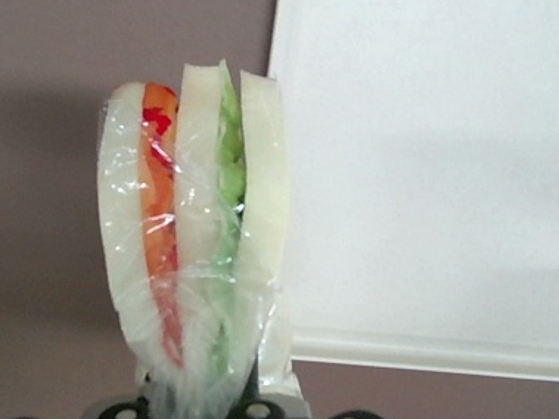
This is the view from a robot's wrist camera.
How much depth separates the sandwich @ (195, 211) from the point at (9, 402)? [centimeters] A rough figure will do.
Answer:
24 centimetres
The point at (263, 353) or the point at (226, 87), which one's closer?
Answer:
the point at (263, 353)
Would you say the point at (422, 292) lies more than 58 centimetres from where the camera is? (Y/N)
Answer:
N
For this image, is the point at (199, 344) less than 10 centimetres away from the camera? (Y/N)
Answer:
N
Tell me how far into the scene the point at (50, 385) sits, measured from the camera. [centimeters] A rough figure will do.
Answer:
39 centimetres
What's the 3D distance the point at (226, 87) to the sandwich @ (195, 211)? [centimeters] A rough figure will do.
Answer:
5 centimetres
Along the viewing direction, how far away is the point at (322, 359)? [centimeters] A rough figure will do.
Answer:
39 centimetres
